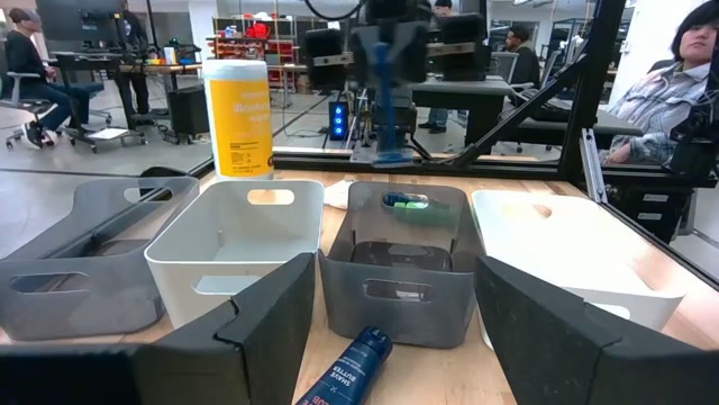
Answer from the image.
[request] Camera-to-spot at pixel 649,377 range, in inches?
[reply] Roughly 1.9 inches from the viewpoint.
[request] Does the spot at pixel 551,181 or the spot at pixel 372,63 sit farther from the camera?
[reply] The spot at pixel 551,181 is the more distant one.
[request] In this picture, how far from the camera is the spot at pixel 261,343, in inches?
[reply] Estimated at 2.6 inches.
